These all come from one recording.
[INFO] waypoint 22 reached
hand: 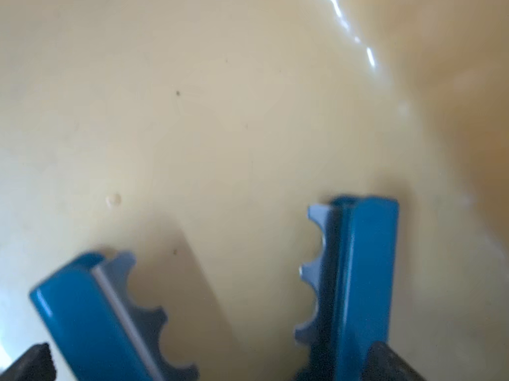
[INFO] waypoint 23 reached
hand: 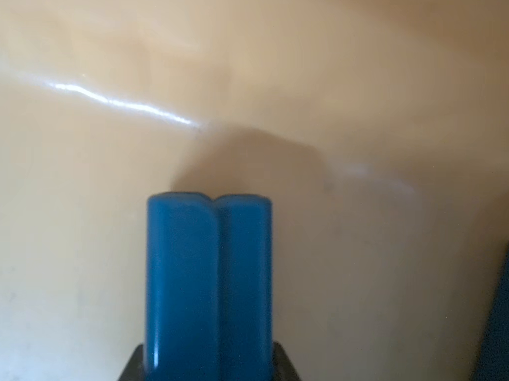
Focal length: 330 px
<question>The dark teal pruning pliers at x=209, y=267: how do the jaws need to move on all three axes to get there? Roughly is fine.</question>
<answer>0 centimeters to the left, 4 centimeters up, 0 centimeters back</answer>
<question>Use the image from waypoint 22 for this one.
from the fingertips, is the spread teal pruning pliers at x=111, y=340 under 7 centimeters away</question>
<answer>Yes</answer>
